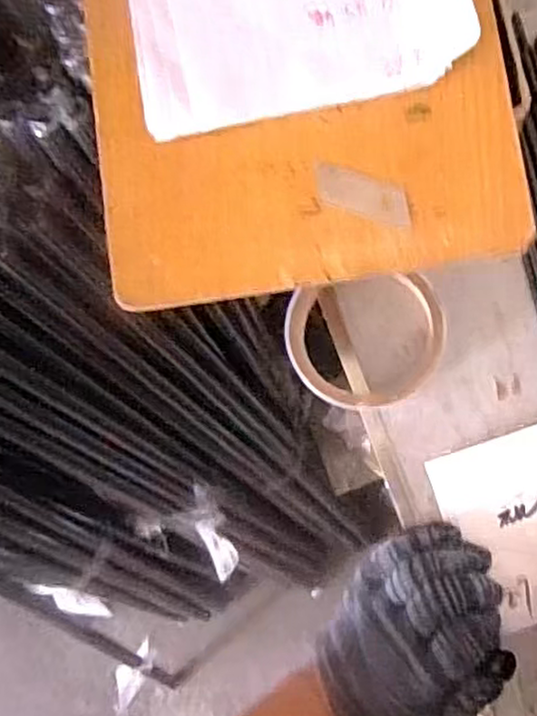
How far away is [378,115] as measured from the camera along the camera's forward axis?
0.313 meters

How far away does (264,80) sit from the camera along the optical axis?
320 mm

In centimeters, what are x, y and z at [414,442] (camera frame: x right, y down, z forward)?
(8.9, 5.1, 39.7)

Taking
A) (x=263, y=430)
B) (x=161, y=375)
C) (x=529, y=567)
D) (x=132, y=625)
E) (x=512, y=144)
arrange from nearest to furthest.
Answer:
(x=512, y=144), (x=529, y=567), (x=161, y=375), (x=263, y=430), (x=132, y=625)

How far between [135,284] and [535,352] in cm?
23.5

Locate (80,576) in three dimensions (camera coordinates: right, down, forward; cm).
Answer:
(-22.2, 26.7, 85.7)

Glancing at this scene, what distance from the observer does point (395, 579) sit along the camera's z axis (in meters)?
0.370

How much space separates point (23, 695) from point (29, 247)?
1032 millimetres

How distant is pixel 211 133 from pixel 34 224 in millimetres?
293

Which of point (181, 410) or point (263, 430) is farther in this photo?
point (263, 430)

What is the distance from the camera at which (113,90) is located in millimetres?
331

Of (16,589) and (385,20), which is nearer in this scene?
(385,20)

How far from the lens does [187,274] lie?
0.316 m

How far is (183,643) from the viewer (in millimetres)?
1196

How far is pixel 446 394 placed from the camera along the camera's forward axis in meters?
0.397

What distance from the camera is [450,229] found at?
299 mm

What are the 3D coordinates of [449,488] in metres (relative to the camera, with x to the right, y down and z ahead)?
(0.108, 0.078, 0.388)

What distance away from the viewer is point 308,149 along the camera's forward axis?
31.5cm

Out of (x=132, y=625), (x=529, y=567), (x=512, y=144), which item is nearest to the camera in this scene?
(x=512, y=144)

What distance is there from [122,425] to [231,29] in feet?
1.600

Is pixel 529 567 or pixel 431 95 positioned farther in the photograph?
pixel 529 567

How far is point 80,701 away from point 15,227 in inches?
39.54

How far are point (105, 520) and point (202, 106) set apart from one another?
2.133 ft
